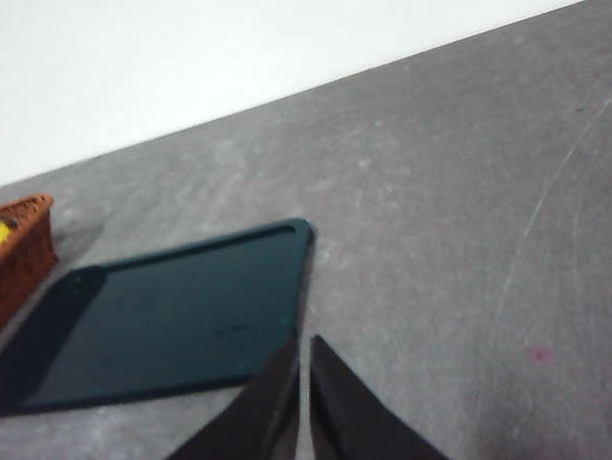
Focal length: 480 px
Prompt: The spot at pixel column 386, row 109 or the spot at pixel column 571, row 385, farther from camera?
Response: the spot at pixel column 386, row 109

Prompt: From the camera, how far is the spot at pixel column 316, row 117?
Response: 60.8 cm

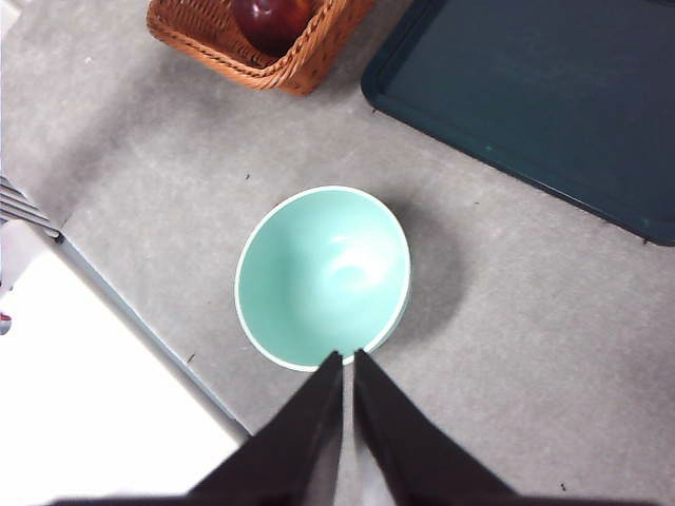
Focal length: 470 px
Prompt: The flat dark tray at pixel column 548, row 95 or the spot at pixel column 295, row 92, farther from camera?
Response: the spot at pixel column 295, row 92

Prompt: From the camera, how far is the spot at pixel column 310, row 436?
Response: 8.0 cm

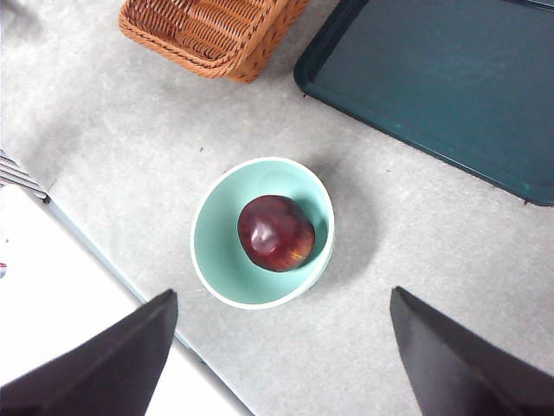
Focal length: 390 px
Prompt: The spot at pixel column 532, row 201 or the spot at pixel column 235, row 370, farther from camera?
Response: the spot at pixel column 235, row 370

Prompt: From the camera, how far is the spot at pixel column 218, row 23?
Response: 45.4 cm

